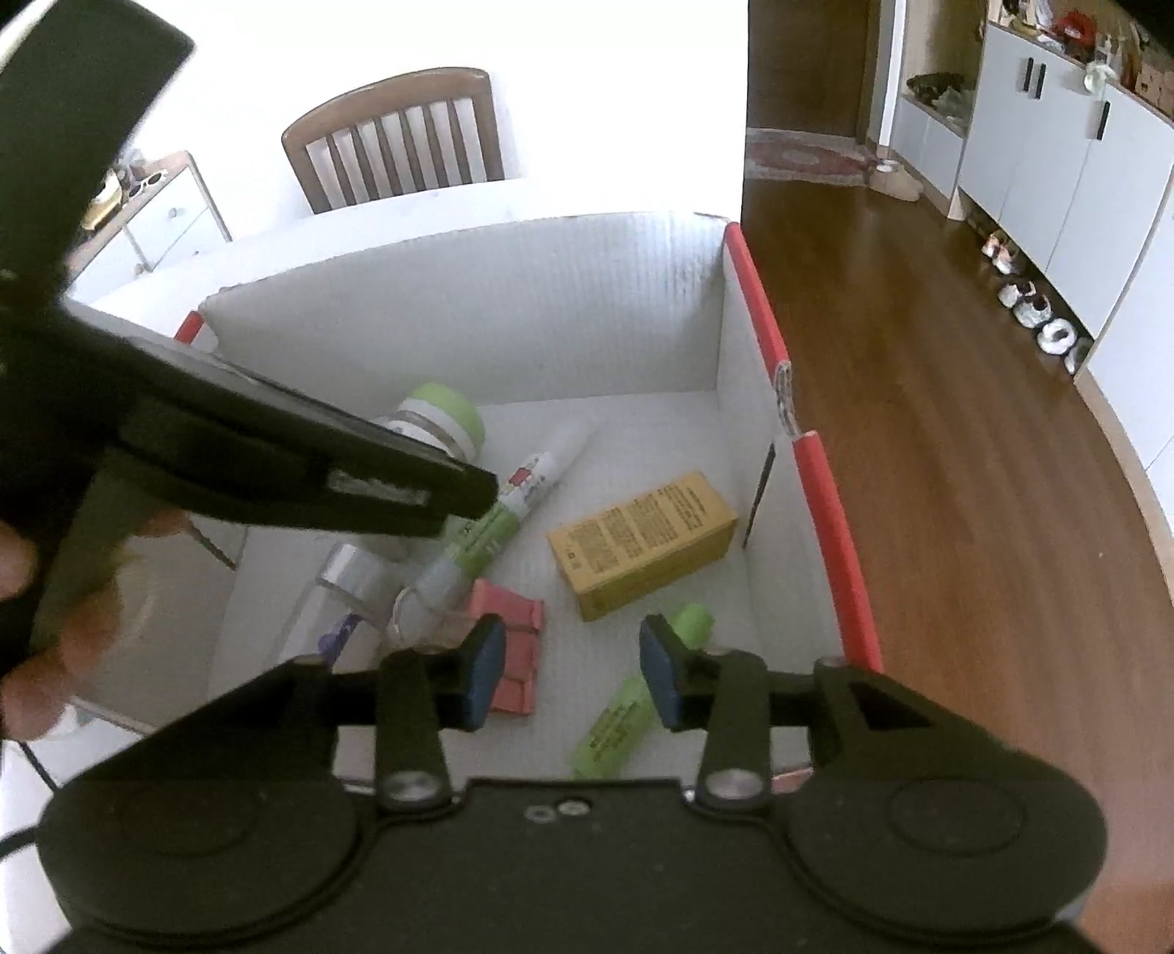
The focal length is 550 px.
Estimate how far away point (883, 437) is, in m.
1.18
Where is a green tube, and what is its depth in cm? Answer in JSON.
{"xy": [629, 713], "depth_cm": 19.6}
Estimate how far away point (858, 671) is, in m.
0.09
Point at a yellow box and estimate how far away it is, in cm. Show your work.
Pixel: (650, 541)
Opposite edges: (566, 577), (728, 505)
Span in pixels = √((728 − 566)² + (577 − 505)²) = 177 px
Real span ≈ 7.0 cm
Depth = focal length × real span / span in pixels = 550 × 7.0 / 177 = 21.8 cm
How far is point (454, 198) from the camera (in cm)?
46.3
